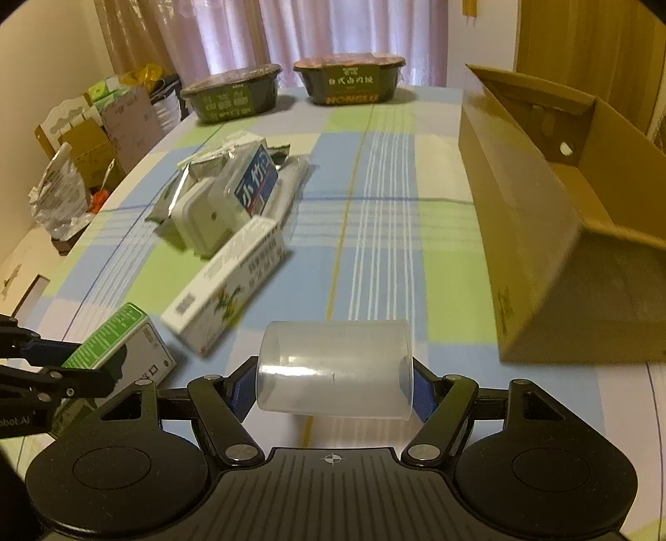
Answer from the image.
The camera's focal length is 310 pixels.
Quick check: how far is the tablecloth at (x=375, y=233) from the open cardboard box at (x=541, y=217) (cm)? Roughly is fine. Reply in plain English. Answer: Roughly 17 centimetres in a straight line.
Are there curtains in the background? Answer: Yes, there are curtains hanging at the back of the room.
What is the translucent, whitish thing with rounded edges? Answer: A cloudy plastic container held by the gripper
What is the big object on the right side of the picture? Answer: It is an open brown cardboard box.
